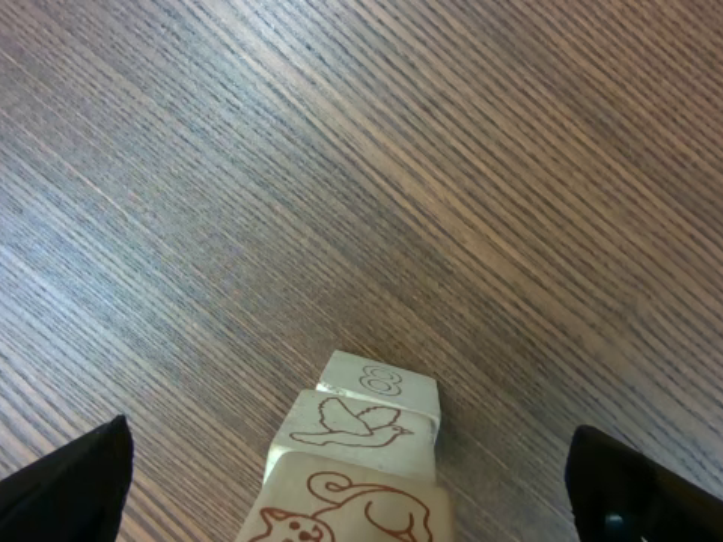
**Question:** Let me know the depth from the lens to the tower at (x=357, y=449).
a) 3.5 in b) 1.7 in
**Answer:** a

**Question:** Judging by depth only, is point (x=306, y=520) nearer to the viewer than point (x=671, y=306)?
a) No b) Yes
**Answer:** b

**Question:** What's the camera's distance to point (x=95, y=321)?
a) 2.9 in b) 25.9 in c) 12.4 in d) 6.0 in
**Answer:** d

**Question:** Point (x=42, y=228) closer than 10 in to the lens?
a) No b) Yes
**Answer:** b

